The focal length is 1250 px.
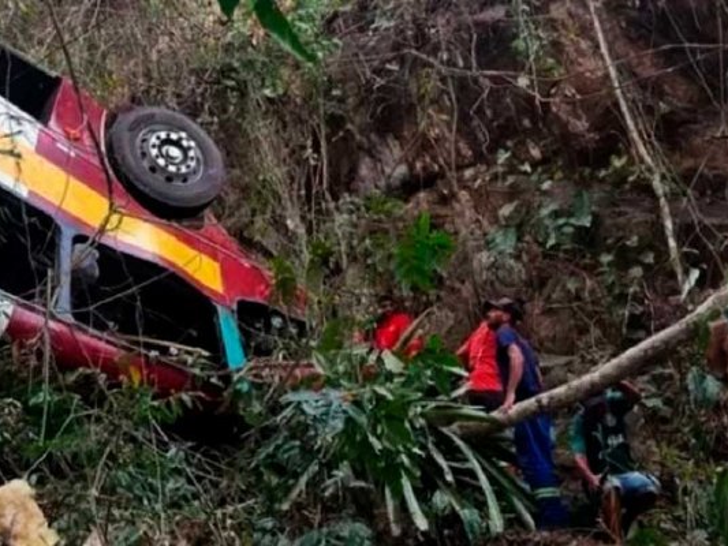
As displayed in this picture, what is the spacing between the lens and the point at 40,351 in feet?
16.9

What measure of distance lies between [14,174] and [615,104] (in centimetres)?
393

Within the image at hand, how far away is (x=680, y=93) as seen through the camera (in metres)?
7.85

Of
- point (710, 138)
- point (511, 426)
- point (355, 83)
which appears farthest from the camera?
point (355, 83)

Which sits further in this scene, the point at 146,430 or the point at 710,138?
the point at 710,138

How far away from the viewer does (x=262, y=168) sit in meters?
8.56

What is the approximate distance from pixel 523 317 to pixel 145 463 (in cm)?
314

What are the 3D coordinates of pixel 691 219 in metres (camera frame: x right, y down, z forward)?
(1.90, -0.31, 7.26)

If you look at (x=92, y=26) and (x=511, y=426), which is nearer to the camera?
(x=511, y=426)

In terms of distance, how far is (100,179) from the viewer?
5.88 m

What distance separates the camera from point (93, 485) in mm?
4473

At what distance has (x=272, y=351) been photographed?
240 inches

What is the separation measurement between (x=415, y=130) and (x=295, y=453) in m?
4.07

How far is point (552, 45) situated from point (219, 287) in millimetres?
3184

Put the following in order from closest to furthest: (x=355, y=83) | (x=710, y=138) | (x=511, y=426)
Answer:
(x=511, y=426), (x=710, y=138), (x=355, y=83)

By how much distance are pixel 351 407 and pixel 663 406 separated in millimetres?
2395

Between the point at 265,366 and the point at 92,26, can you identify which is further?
the point at 92,26

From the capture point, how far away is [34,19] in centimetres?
790

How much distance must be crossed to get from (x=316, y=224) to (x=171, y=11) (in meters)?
2.00

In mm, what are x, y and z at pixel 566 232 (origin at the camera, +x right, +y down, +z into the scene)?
(1230, -245, 7628)

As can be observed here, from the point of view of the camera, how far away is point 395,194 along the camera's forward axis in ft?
28.3

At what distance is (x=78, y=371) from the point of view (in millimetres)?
5176

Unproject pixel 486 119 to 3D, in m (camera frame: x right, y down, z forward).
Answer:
(0.82, -1.03, 8.37)
